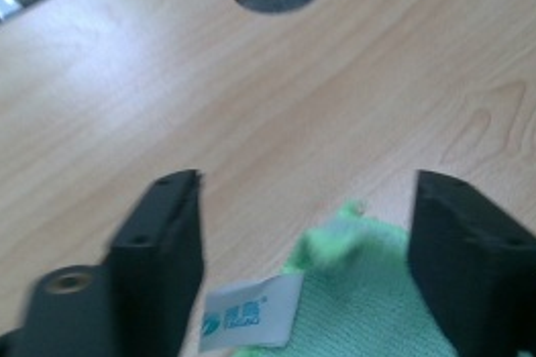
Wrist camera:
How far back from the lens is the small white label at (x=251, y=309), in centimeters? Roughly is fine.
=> Maybe 15cm.
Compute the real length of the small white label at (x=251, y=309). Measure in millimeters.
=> About 31mm.
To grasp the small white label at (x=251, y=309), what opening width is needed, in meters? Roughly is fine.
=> Looks like 0.02m.
